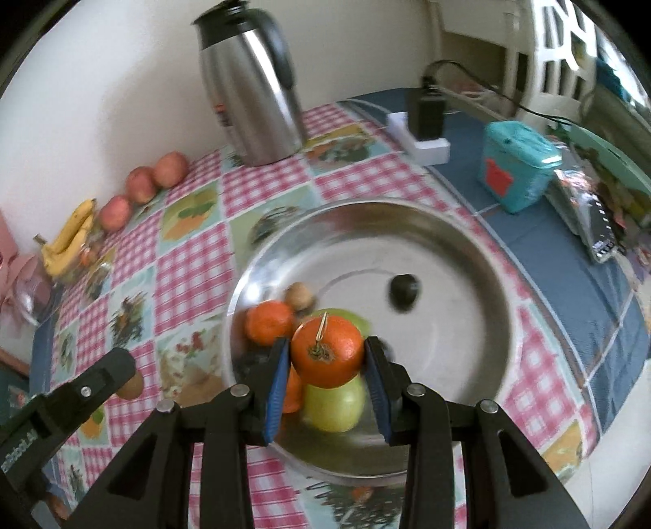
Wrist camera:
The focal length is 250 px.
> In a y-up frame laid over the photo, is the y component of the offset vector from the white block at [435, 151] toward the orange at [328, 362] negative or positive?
negative
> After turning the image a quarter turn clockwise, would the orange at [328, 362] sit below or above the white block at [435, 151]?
above
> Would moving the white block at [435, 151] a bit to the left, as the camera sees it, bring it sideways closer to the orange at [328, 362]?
yes
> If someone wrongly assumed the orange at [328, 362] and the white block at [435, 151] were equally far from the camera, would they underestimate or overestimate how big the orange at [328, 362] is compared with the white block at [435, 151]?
overestimate
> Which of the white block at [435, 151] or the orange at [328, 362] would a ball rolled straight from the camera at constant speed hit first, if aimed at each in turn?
the orange
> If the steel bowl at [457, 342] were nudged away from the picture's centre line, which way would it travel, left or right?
right
